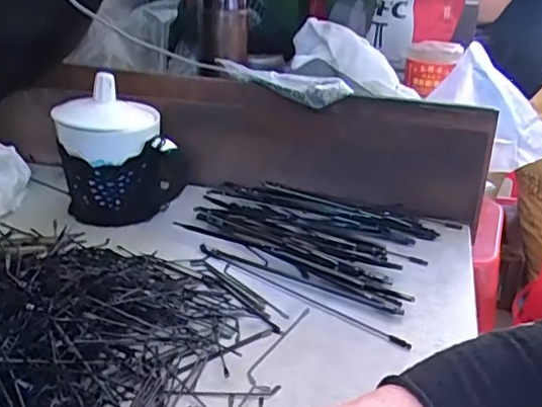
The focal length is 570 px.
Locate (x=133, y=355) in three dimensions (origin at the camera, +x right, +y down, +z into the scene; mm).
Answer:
(-86, 96, 369)

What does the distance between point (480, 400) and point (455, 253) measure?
0.274 meters

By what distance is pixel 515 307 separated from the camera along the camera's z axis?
4.593ft

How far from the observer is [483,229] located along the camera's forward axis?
1.211 metres

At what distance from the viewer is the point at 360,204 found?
576 millimetres

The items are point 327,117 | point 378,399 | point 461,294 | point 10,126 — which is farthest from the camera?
point 10,126

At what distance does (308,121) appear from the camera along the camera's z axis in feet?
1.852

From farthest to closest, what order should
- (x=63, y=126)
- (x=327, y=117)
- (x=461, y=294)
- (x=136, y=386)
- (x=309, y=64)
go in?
(x=309, y=64) → (x=327, y=117) → (x=63, y=126) → (x=461, y=294) → (x=136, y=386)

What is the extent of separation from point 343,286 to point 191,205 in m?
0.193

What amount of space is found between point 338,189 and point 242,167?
10.3 centimetres

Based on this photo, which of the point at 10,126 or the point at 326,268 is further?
the point at 10,126

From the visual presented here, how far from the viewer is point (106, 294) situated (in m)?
0.401

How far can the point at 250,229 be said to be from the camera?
529 mm

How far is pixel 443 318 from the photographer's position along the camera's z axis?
1.403 feet

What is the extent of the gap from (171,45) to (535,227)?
1315 millimetres

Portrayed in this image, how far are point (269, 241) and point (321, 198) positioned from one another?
0.094m

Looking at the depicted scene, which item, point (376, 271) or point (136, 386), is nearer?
point (136, 386)

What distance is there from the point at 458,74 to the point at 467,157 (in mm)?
102

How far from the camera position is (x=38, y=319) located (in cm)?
34.3

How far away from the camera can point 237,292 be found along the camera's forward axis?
45.1cm

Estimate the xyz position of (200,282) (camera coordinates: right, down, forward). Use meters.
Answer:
(-0.056, 0.063, 0.460)

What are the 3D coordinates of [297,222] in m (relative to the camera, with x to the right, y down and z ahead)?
(0.025, 0.018, 0.541)

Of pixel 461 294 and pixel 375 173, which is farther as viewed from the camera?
pixel 375 173
